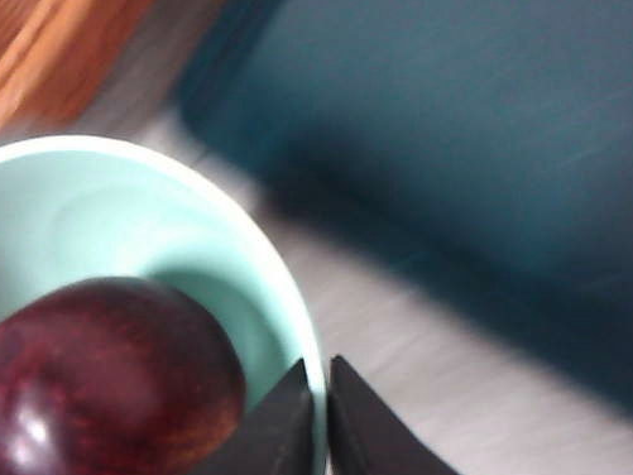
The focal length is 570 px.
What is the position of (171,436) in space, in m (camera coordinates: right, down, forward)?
(-0.031, 0.043, 0.123)

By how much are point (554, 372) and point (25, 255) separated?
16.9 centimetres

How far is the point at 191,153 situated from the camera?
0.802ft

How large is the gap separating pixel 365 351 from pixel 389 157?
0.076 meters

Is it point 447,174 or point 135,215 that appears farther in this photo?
point 447,174

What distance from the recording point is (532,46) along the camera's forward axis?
0.722 feet

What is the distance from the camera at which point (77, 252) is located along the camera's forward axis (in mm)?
159

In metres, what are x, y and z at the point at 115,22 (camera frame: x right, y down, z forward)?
(-0.087, -0.093, 0.247)

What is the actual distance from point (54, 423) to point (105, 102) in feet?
0.601

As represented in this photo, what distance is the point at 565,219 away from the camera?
0.674 feet

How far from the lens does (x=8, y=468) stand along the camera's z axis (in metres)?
0.114

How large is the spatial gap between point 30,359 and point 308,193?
130mm

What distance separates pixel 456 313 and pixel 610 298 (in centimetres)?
5.2

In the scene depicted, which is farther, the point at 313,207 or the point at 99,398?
the point at 313,207

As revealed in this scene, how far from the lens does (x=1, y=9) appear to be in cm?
27.6

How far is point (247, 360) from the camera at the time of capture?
0.534 ft

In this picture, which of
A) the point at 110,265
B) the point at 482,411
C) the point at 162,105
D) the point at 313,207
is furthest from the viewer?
the point at 162,105

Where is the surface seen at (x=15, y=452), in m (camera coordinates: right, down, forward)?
(-0.059, 0.043, 0.113)

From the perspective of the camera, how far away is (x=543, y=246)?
0.673 ft

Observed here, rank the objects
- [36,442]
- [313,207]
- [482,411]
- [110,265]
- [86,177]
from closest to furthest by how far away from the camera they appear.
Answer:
[36,442] → [86,177] → [110,265] → [482,411] → [313,207]

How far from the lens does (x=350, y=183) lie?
226mm

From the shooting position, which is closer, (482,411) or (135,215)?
(135,215)

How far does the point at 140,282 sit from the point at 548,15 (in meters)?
0.183
